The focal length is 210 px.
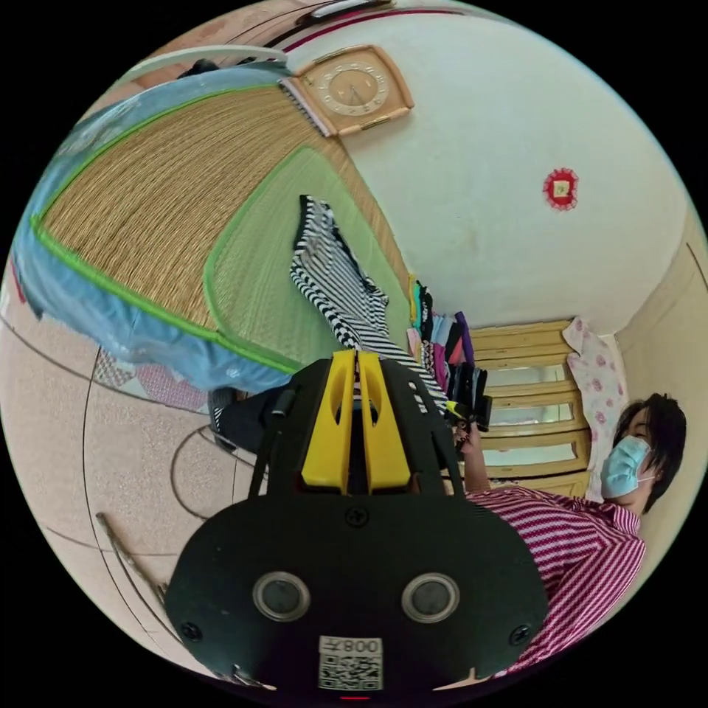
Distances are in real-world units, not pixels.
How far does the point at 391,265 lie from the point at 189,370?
112.1cm

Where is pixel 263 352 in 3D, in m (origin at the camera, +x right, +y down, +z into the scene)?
(-0.154, -0.013, 0.313)

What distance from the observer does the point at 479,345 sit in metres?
1.84

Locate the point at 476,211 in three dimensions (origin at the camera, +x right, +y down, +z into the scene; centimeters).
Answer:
(63.5, -81.0, 84.0)

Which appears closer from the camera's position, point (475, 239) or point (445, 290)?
point (475, 239)

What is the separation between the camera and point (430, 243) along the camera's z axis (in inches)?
43.88

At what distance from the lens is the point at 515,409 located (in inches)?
61.06

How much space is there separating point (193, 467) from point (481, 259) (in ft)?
6.25

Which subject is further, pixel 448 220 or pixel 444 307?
pixel 444 307

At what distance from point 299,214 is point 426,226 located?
2.949 ft

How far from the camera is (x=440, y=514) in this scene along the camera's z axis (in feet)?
0.15

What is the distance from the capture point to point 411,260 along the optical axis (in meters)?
1.28

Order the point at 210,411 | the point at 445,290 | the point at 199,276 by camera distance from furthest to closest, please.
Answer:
the point at 445,290, the point at 210,411, the point at 199,276

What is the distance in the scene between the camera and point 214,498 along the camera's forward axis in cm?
61.2

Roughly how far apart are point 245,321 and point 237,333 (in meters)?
0.03

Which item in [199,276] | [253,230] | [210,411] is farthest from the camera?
[210,411]

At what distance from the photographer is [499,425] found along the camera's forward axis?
5.172ft

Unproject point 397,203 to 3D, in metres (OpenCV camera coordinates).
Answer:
(0.200, -0.822, 0.892)

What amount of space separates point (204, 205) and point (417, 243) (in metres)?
1.21

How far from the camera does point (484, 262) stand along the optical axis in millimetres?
1172

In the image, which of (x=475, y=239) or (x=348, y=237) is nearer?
(x=348, y=237)

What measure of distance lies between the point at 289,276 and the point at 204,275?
7.33 inches

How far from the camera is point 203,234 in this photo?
0.698ft
